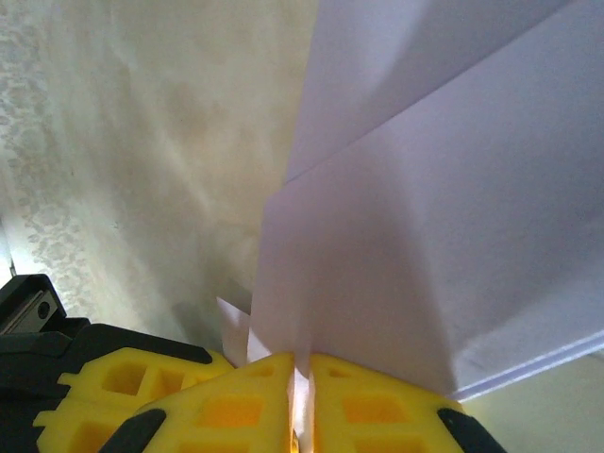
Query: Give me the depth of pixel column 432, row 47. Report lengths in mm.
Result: approximately 55 millimeters
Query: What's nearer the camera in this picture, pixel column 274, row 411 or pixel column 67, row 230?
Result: pixel column 274, row 411
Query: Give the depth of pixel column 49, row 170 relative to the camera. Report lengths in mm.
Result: approximately 241 millimeters
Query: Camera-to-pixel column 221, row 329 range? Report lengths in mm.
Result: approximately 120 millimeters
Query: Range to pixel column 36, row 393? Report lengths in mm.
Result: approximately 91 millimeters
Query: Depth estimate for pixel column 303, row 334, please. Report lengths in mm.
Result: approximately 90 millimeters
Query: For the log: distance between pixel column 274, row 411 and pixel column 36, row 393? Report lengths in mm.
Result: approximately 67 millimeters
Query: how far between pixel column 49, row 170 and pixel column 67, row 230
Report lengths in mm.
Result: approximately 41 millimeters
